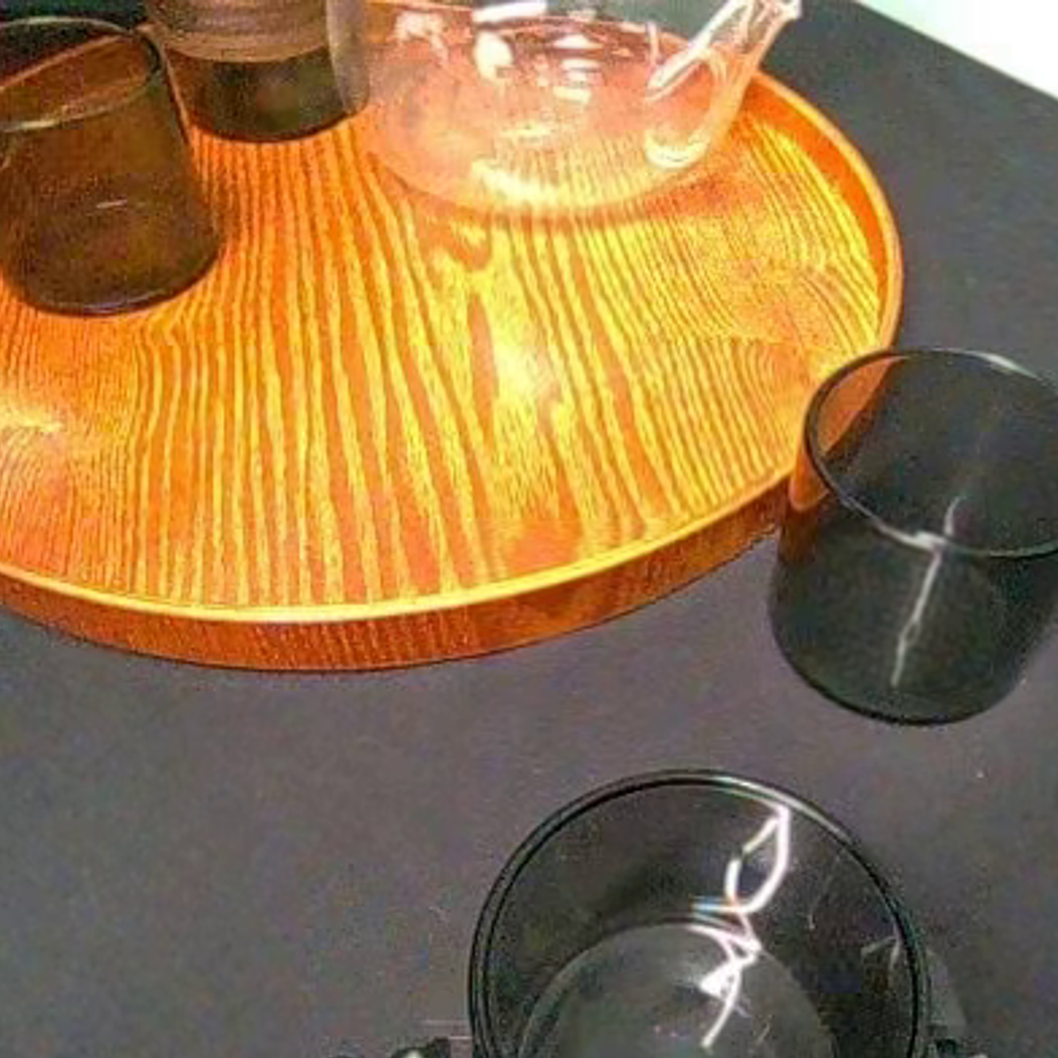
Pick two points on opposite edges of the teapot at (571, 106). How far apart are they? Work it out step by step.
Actual size ≈ 12.9 cm
Edge pixels: (349, 106), (738, 106)
Size in the image = 738 - 349 = 389 px
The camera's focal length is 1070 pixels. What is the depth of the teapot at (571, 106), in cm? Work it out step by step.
Distance from the camera = focal length · actual size / size in the image = 1070 · 12.9 / 389 = 35.5 cm
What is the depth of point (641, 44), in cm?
31.7
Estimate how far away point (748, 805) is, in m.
0.180
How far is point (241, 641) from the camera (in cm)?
23.9
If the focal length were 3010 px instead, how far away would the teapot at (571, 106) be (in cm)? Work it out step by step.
Distance from the camera = focal length · actual size / size in the image = 3010 · 12.9 / 389 = 99.8 cm
